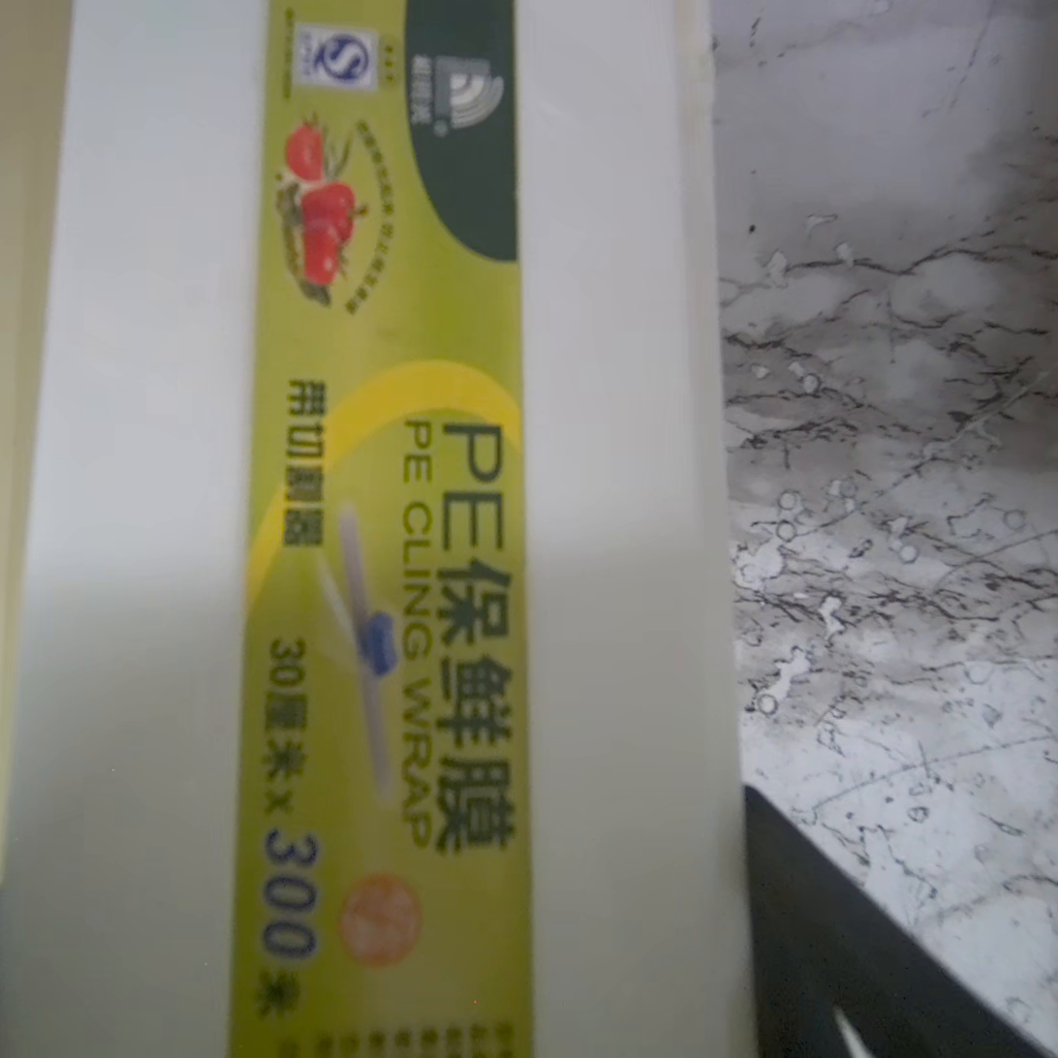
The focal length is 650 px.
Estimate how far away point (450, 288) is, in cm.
7.8
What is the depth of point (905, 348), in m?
0.19
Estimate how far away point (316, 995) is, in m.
0.07
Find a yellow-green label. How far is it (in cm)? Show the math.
Pixel: (382, 799)
Edge pixels: (251, 493), (523, 493)
Size in pixels = 523 - 251 = 272 px
Actual size ≈ 3.1 cm
Depth = focal length · actual size / size in pixels = 650 · 3.1 / 272 = 7.4 cm
